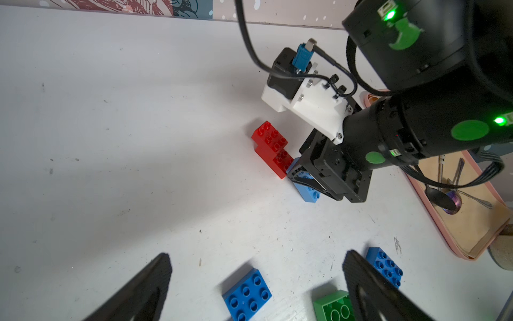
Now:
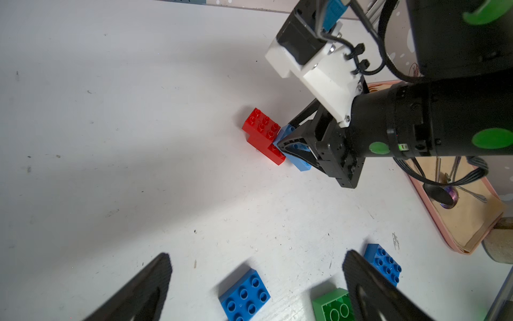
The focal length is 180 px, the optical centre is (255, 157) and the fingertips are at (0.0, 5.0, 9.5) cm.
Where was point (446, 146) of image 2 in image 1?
[434, 145]
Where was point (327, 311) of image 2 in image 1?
[328, 311]
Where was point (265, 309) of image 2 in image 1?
[266, 308]
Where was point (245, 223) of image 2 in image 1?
[248, 224]
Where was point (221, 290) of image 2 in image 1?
[224, 288]
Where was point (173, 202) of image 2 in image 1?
[180, 203]
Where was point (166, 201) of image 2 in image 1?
[174, 202]
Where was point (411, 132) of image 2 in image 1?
[396, 136]
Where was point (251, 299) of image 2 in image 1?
[253, 297]
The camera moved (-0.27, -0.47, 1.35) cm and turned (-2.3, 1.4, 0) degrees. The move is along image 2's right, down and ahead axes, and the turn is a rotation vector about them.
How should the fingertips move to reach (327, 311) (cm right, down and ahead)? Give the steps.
Match in image 1: (328, 311)
Lens distortion: small
Without the rotation = (328, 311) rotated by (2.3, -1.4, 0) degrees = (321, 298)
Parallax in y = 298 - 311 = -13 px
Pixels from centre = 298 - 157 = 141 px
Depth = (focal length · move down - pixels from centre · move ahead) / parallax = (180 · (-0.47) - 141 · 1.35) / (-13) = (-84.6 - 190.35) / (-13) = -274.95 / (-13) = 21.1 cm
Right of the camera ≈ 8.5 cm
Down from the camera ≈ 16.9 cm
From the fingertips = (right, down, depth) - fingertips = (8.5, 16.9, 21.1) - (0.0, 5.0, 9.5) = (8.5, 11.9, 11.6) cm
Between the fingers? no
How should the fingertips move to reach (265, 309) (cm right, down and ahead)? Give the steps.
Match in image 1: (266, 308)
Lens distortion: small
Without the rotation = (266, 308) rotated by (2.3, -1.4, 0) degrees = (261, 296)
Parallax in y = 296 - 309 = -13 px
Pixels from centre = 296 - 157 = 139 px
Depth = (focal length · move down - pixels from centre · move ahead) / parallax = (180 · (-0.47) - 139 · 1.35) / (-13) = (-84.6 - 187.65) / (-13) = -272.25 / (-13) = 20.9 cm
Right of the camera ≈ 1.2 cm
Down from the camera ≈ 16.5 cm
From the fingertips = (right, down, depth) - fingertips = (1.2, 16.5, 20.9) - (0.0, 5.0, 9.5) = (1.2, 11.5, 11.4) cm
Between the fingers? no
